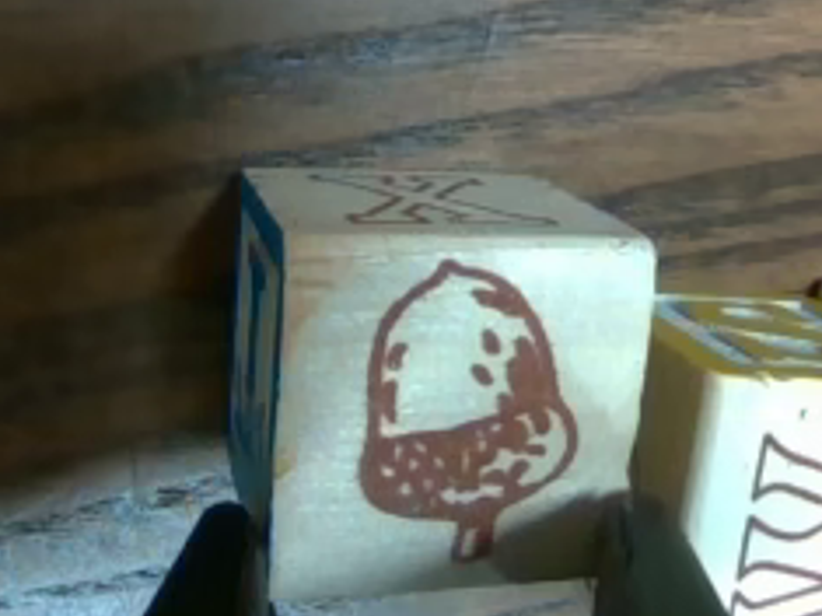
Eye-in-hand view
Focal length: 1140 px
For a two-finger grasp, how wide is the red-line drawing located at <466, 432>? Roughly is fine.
My estimate is 2 cm.
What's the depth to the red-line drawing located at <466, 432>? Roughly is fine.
Maybe 9 cm.
